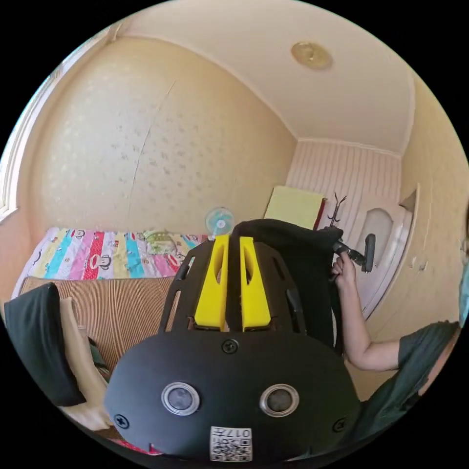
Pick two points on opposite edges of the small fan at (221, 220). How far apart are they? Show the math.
Actual size: about 41.5 cm
Opposite edges: (206, 224), (233, 218)
Apparent size = sqrt((233 - 206)^2 + (224 - 218)^2) = 28 px
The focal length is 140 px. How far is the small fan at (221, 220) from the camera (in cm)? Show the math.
Depth = focal length * actual size / apparent size = 140 * 41.5 / 28 = 207.5 cm
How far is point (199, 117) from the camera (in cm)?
145.5
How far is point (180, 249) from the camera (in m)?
1.54
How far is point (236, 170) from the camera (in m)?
2.26
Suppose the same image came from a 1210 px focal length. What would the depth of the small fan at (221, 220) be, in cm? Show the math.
Depth = focal length * actual size / apparent size = 1210 * 41.5 / 28 = 1793.4 cm
